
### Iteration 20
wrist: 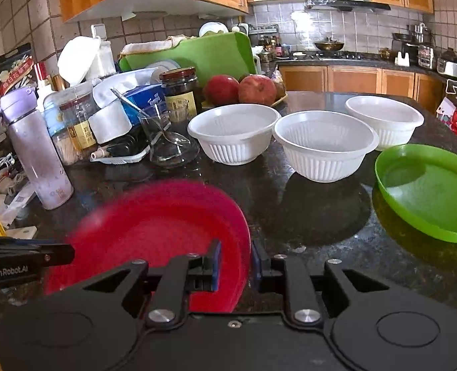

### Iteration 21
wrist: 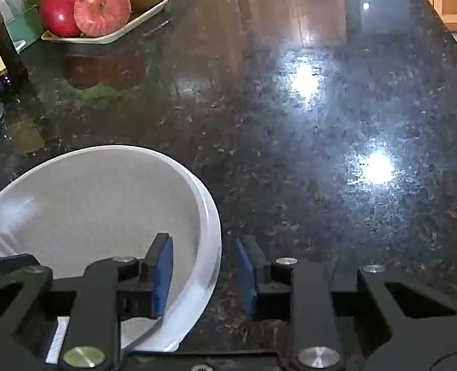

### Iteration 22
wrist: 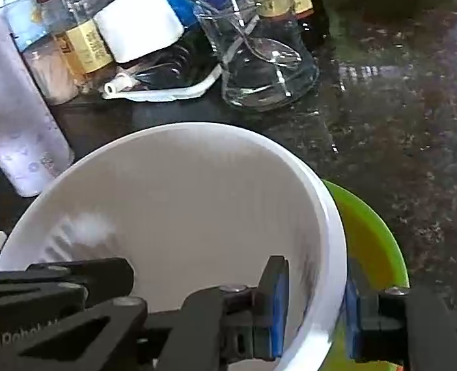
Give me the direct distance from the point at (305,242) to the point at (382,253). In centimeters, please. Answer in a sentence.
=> The distance is about 8 cm.
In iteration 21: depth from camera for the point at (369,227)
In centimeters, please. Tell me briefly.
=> Around 22 cm.
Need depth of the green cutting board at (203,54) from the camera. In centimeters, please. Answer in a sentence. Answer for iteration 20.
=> I'd say 61 cm.
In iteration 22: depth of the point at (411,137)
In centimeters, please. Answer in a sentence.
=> It's roughly 29 cm from the lens.
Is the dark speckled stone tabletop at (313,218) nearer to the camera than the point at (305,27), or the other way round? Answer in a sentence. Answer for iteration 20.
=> That would be the dark speckled stone tabletop at (313,218).
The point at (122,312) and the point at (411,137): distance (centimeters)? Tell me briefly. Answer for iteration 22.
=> About 25 cm apart.
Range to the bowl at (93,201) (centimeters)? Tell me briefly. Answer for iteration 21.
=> Roughly 19 cm from the viewpoint.
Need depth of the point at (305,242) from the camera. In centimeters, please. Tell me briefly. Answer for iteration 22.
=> 14 cm or so.
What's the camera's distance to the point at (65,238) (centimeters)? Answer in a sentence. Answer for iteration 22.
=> The point at (65,238) sits about 18 cm away.
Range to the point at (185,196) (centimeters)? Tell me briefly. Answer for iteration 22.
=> 19 cm, roughly.
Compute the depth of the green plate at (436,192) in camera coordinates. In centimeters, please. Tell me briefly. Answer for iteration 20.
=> About 22 cm.
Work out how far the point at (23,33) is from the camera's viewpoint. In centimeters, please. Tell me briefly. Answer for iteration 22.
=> Close to 49 cm.
